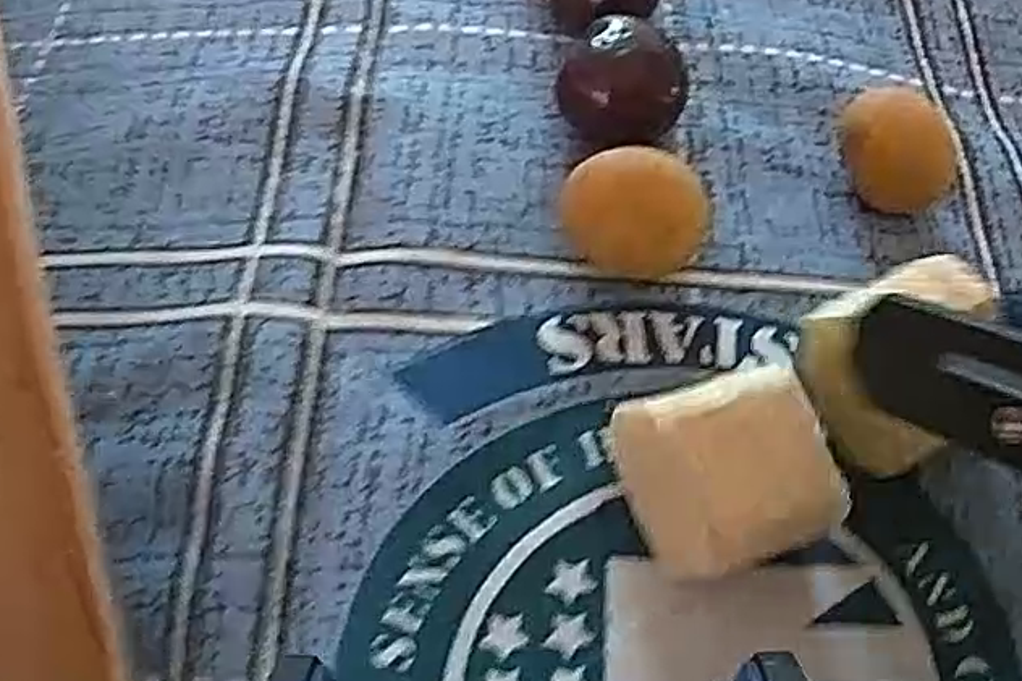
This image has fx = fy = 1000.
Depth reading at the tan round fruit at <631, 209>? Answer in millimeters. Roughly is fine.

181

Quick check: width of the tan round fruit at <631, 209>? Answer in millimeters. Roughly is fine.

28

